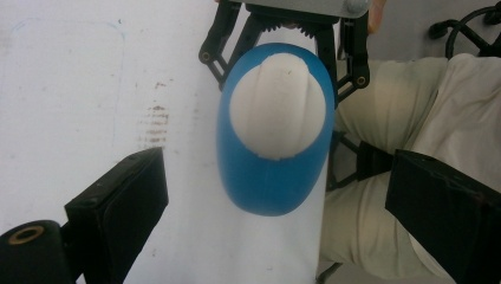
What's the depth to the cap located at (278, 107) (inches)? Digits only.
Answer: 3.6
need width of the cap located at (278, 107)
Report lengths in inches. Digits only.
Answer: 1.4
